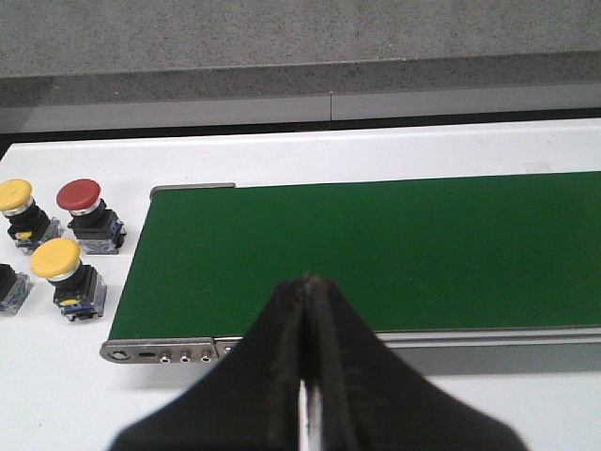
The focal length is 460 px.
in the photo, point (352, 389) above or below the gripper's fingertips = Below.
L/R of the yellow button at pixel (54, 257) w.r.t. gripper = Left.
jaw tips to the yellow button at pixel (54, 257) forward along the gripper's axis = 23.7 cm.
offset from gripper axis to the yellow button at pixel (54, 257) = Left 19.1 cm / down 9.5 cm.
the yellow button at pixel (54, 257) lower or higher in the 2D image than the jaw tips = Higher.
